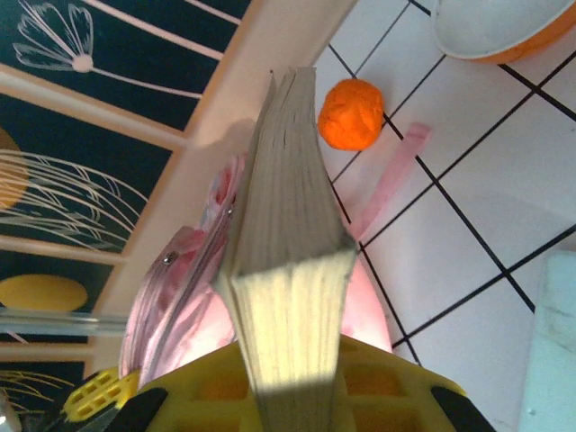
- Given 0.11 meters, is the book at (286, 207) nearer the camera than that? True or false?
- True
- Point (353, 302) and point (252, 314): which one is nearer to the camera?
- Point (252, 314)
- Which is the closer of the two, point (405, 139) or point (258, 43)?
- Point (405, 139)
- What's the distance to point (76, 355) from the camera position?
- 0.874 meters
